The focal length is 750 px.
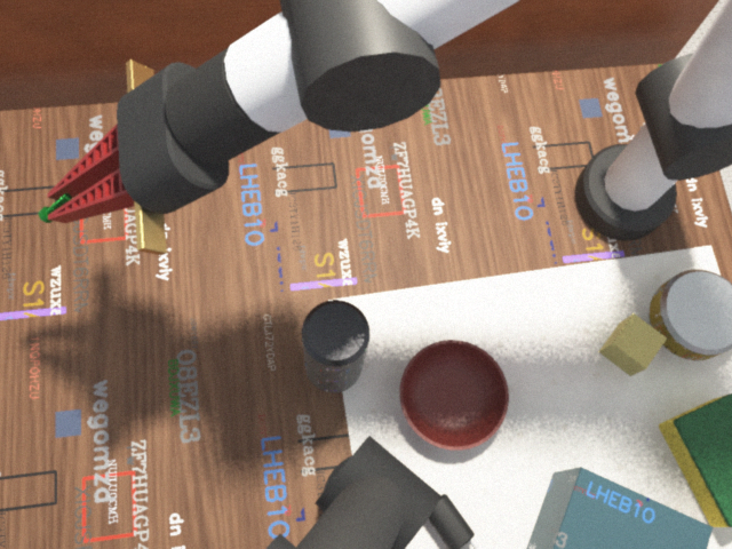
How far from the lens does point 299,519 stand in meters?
0.661

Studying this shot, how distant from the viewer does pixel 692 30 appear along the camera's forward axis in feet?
2.721

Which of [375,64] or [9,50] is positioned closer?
[375,64]

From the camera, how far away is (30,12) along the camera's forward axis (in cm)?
67.8

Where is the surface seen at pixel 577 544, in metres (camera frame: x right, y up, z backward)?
(0.167, -0.214, -0.590)

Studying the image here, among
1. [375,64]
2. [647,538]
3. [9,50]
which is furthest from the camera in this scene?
[9,50]

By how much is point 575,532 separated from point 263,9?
1.773 feet

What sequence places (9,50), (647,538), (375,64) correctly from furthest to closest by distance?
1. (9,50)
2. (647,538)
3. (375,64)

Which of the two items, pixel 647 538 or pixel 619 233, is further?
pixel 619 233

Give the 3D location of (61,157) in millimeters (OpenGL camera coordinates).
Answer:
(-304, 117, -756)

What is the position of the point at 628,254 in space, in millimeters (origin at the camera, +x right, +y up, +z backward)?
(267, 20, -757)

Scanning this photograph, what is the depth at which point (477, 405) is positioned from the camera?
0.696 meters

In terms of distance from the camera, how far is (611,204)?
0.735 meters

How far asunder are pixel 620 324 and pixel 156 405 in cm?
44.4

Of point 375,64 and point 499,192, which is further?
point 499,192

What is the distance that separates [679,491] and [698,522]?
8.7 centimetres

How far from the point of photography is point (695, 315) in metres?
0.703

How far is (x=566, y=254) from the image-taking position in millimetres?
753

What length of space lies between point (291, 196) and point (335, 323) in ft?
0.716

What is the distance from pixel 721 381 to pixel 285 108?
53.5 centimetres

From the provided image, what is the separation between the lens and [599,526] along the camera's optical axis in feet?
1.953

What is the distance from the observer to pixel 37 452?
2.188 feet

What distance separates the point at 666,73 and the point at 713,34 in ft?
0.301
